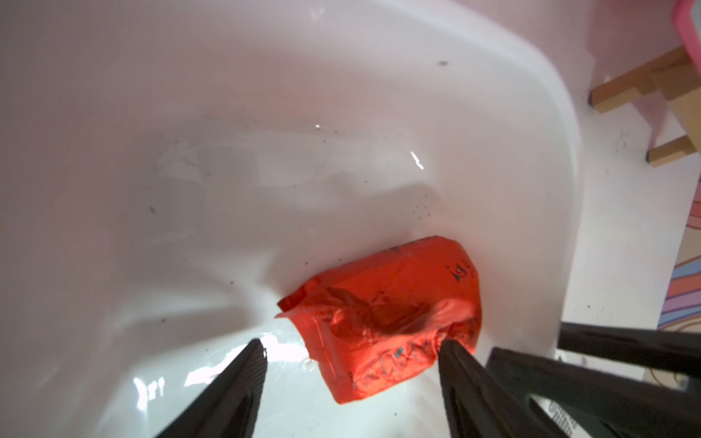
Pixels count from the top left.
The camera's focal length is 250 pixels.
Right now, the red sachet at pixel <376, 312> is 2 centimeters from the gripper tips.
